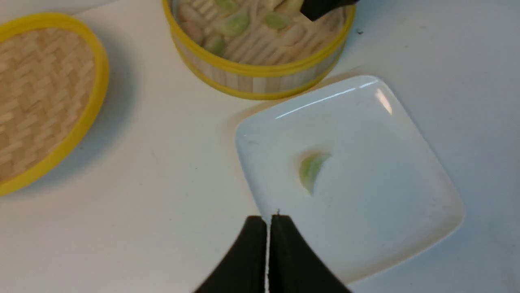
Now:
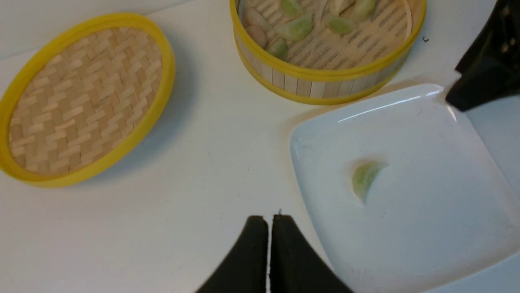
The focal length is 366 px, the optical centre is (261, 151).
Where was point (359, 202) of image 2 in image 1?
[305, 192]
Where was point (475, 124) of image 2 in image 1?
[407, 111]
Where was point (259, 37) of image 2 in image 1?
[195, 33]
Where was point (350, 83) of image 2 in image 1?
[289, 77]
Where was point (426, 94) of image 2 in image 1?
[361, 86]
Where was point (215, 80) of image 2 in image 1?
[155, 79]
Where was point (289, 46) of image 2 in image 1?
[227, 42]
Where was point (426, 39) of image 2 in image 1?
[360, 31]
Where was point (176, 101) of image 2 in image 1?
[114, 102]
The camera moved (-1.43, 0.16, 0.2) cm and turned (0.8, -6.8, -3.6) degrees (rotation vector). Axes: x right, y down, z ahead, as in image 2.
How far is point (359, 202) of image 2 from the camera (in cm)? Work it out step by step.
Match in image 1: (305, 192)
Lens distortion: small
Without the rotation = (305, 192) rotated by (-0.8, 6.8, 3.6) degrees = (347, 202)
Parallax in x = 347 - 359 = -12 px
Pixels from centre = 347 - 261 = 86 px
Depth = (focal length * move right - pixels from centre * move ahead) / parallax = (366 * (-1.43) - 86 * 0.2) / (-12) = (-523.38 - 17.2) / (-12) = -540.58 / (-12) = 45.0 cm
